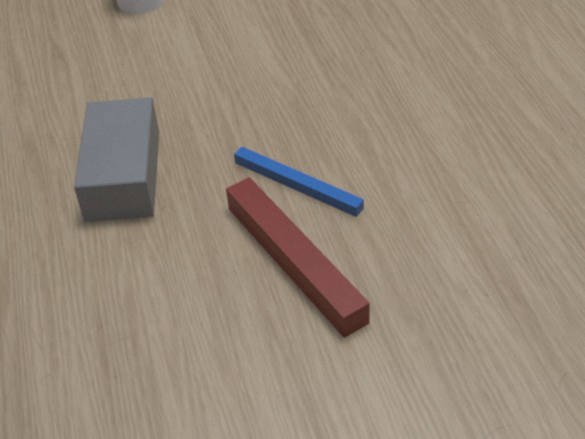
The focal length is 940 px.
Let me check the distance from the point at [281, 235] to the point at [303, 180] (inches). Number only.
2.3
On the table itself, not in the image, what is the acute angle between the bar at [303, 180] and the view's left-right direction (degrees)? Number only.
35
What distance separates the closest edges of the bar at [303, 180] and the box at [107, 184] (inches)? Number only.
2.0
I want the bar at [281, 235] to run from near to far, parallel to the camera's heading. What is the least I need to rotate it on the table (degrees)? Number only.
30
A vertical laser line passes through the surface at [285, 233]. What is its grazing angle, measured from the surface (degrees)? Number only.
90
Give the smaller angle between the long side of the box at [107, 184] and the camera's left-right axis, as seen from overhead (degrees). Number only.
87
